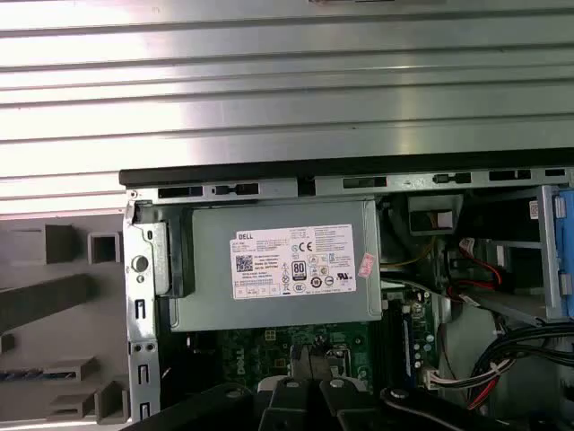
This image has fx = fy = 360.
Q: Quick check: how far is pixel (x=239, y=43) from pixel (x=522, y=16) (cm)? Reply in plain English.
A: Roughly 31.8 cm in a straight line.
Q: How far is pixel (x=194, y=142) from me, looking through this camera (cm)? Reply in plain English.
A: 38.3 cm from the camera.
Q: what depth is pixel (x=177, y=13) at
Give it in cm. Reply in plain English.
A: About 38.6 cm.
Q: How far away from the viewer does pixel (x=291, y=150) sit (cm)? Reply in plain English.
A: The camera is 38.5 cm from pixel (x=291, y=150).
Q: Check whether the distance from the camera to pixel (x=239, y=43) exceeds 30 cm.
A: yes
